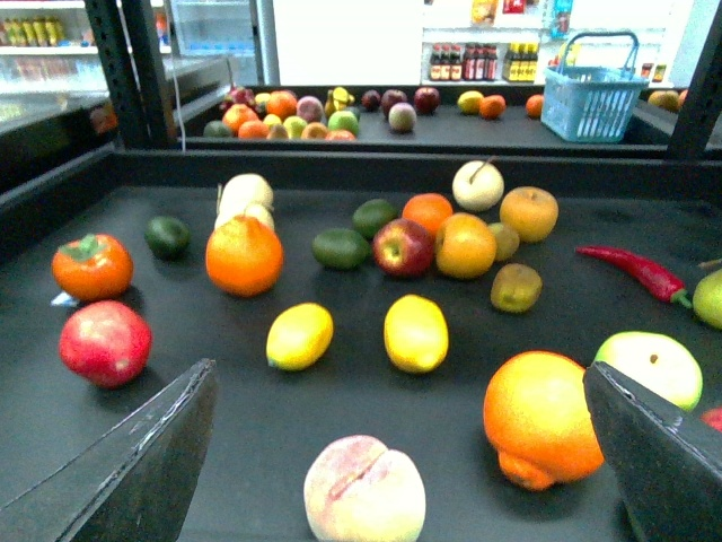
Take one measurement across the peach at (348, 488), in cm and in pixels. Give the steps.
True size ≈ 7.9 cm
Edges: (304, 488), (423, 488)
Size in the image = 423 − 304 = 119 px
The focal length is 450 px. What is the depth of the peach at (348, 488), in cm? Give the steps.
Distance from the camera = focal length × true size ÷ size in the image = 450 × 7.9 ÷ 119 = 29.9 cm
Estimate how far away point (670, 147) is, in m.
1.072
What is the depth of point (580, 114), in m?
1.168
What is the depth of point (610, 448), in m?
0.090
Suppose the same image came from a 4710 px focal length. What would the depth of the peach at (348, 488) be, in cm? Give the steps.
Distance from the camera = focal length × true size ÷ size in the image = 4710 × 7.9 ÷ 119 = 312.7 cm
